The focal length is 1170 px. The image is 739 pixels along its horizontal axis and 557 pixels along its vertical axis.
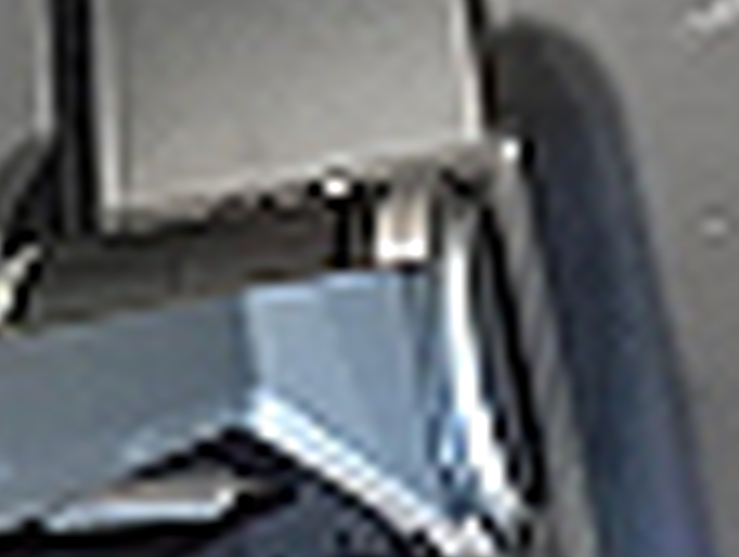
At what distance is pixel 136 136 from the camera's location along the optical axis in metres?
0.525

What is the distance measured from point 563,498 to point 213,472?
0.398ft

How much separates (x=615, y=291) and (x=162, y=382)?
19.3 centimetres

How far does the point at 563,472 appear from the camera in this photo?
0.378 m

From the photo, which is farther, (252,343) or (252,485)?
(252,485)

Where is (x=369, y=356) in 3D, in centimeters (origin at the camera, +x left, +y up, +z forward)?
(0.1, -2.0, 32.2)

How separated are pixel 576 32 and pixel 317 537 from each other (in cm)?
20.2

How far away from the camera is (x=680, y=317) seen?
1.302ft

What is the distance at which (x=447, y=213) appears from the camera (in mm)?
361

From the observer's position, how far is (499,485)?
1.165 feet

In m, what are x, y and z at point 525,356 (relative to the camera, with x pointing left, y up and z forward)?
(-0.046, -0.023, 0.379)

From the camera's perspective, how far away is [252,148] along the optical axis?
50.4 centimetres

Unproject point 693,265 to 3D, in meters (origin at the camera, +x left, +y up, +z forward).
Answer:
(-0.100, 0.005, 0.397)

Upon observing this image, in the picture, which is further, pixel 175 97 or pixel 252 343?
pixel 175 97

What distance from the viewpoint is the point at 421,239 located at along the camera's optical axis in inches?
13.89

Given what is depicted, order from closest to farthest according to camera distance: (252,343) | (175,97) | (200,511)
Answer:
(252,343)
(200,511)
(175,97)

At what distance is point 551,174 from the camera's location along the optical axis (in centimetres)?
39.6

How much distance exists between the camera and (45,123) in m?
0.502

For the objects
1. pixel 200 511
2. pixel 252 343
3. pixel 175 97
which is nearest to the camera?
pixel 252 343

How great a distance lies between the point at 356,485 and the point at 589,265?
11.8cm

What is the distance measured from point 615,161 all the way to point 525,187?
0.041m

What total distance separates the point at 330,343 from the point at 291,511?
4.3 centimetres
